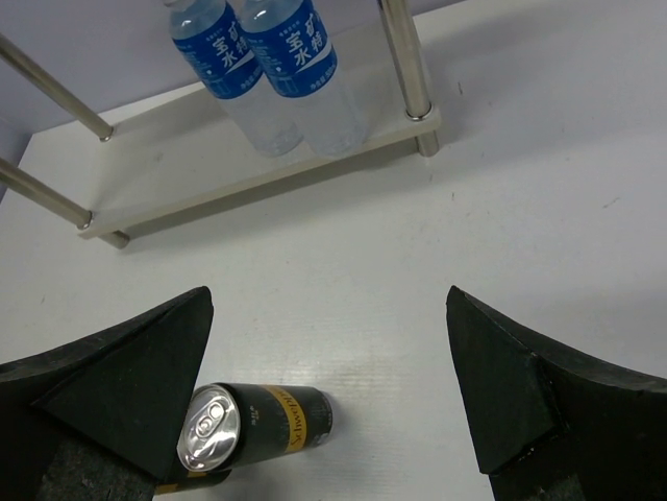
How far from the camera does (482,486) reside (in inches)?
12.95

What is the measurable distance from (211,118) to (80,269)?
305 millimetres

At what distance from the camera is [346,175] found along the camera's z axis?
20.29 inches

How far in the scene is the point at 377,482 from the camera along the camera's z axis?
355 millimetres

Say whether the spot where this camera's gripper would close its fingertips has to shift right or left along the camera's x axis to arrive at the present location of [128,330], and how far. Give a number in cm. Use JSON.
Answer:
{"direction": "left", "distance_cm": 4.8}

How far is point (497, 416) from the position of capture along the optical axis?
99 millimetres

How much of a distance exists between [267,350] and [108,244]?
13.35 inches

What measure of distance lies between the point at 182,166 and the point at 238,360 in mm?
260

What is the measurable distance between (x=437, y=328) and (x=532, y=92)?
30.2cm

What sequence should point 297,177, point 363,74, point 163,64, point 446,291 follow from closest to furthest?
point 446,291 < point 363,74 < point 297,177 < point 163,64

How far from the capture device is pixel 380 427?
0.374 meters

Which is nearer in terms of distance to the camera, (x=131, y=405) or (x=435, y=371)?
(x=131, y=405)

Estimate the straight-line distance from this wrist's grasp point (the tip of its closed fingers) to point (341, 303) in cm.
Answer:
29.5

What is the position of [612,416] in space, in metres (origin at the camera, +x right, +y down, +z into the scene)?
(0.037, 0.023, 0.056)

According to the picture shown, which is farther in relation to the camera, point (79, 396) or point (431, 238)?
point (431, 238)

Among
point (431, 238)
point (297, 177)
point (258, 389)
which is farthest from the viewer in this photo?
point (297, 177)

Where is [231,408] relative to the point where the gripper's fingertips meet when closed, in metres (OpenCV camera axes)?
(-0.068, 0.087, 0.121)

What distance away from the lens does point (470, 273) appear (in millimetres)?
408

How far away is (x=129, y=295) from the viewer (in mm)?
554

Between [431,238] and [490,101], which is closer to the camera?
[431,238]

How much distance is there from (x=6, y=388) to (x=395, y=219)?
16.58 inches

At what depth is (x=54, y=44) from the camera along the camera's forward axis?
670 millimetres

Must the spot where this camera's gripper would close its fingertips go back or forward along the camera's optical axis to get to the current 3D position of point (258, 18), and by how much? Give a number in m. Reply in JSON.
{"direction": "forward", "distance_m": 0.163}

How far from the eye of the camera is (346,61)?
1.684 ft

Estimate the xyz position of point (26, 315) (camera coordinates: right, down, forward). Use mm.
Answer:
(-474, 101, 608)

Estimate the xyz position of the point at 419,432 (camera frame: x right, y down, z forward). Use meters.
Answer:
(0.069, 0.163, 0.362)

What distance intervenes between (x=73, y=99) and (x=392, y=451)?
1.995ft
